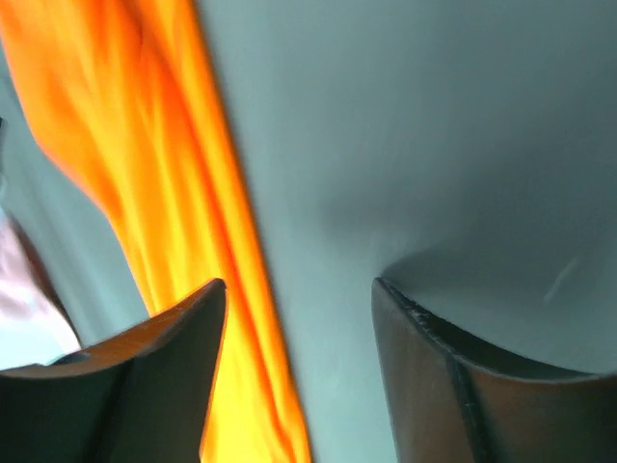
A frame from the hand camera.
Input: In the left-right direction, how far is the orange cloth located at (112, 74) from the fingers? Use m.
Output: It's 0.083 metres to the left.
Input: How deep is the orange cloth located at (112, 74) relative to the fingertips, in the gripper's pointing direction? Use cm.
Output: 8.1 centimetres.
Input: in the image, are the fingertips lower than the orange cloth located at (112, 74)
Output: Yes.
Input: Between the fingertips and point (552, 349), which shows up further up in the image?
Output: The fingertips are further up in the image.
